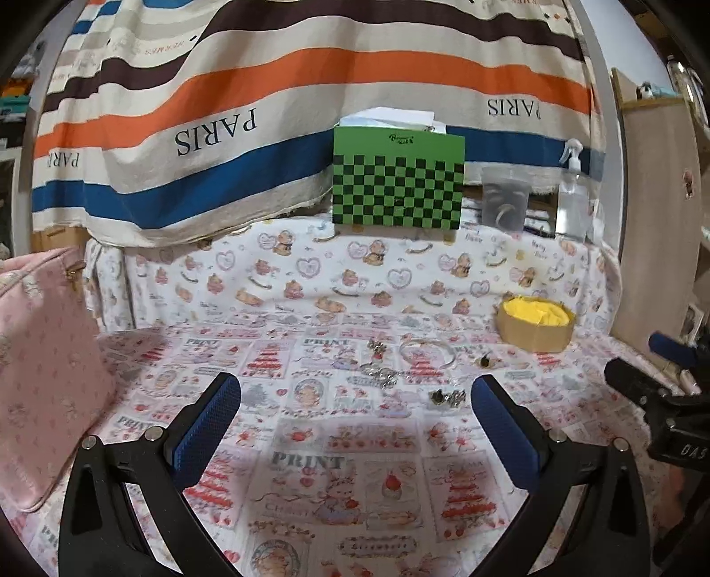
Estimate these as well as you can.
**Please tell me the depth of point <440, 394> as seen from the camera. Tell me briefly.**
About 24.5cm from the camera.

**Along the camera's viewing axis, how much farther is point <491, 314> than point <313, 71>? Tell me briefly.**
Point <491, 314> sits 13.0cm further back.

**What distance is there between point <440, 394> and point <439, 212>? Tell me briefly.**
Best guess: 23.2cm.

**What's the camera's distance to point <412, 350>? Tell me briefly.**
I'd estimate 32.1cm.

